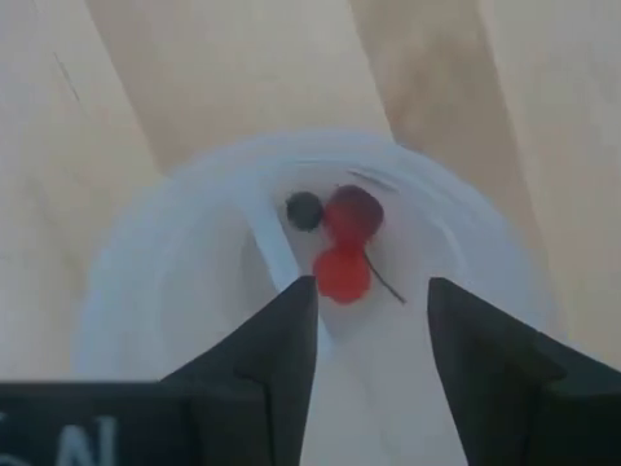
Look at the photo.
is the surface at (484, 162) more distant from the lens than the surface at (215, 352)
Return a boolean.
True
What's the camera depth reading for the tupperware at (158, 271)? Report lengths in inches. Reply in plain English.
Approximately 7.1 inches.
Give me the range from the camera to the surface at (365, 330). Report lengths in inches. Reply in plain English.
Its depth is about 7.2 inches.
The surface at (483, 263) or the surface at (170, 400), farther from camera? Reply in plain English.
The surface at (483, 263) is deeper.
